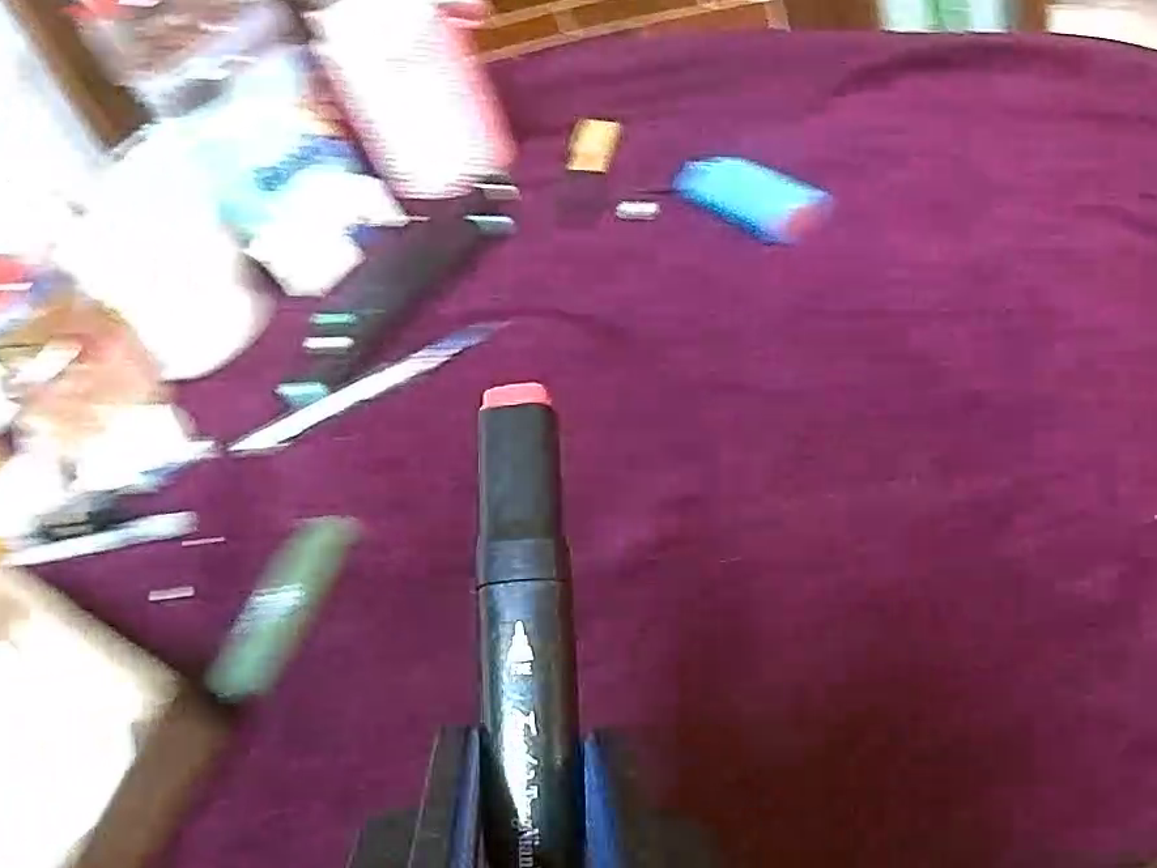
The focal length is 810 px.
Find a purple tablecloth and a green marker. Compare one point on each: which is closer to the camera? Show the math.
Purple tablecloth: at (991, 488), depth ≈ 23.4 cm
Green marker: at (285, 605), depth ≈ 29.9 cm
Comparison: 23.4 < 29.9
Closer to the camera: purple tablecloth
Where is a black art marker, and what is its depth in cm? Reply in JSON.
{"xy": [527, 632], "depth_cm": 12.0}
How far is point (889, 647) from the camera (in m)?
0.22
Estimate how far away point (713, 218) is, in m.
0.37
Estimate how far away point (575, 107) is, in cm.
49.5
